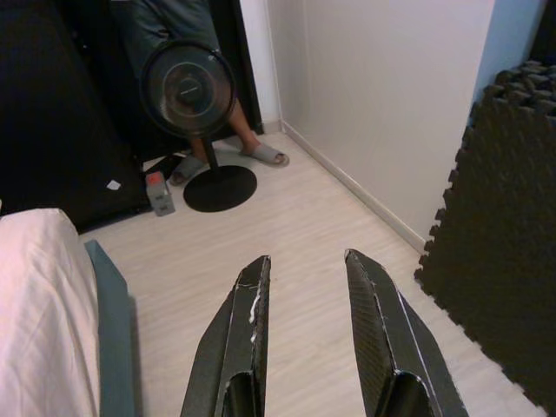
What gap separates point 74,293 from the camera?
2.144 feet

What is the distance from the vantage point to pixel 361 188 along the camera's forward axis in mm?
1314

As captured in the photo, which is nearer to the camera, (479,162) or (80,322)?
(80,322)

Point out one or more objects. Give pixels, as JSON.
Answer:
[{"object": "white wall", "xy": [373, 104]}]

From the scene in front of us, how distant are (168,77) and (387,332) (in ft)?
4.277

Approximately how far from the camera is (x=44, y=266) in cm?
63.5

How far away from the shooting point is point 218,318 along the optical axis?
82 mm

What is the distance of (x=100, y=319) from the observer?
77.8 cm

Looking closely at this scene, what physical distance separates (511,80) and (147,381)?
1083 mm

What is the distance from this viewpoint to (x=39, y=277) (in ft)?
1.997

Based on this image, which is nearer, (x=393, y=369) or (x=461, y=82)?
(x=393, y=369)

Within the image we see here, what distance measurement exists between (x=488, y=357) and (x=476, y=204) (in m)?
0.387

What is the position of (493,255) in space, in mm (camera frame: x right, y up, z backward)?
(467, -103, -785)

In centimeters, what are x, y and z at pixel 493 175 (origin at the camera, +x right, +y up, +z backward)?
(43.9, 7.1, -73.7)

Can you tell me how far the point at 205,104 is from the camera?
1276 mm

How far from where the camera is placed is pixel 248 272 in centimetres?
9.6

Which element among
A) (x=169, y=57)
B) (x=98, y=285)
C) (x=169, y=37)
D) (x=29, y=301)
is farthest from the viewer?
(x=169, y=37)

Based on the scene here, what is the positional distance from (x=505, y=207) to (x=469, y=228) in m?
0.109
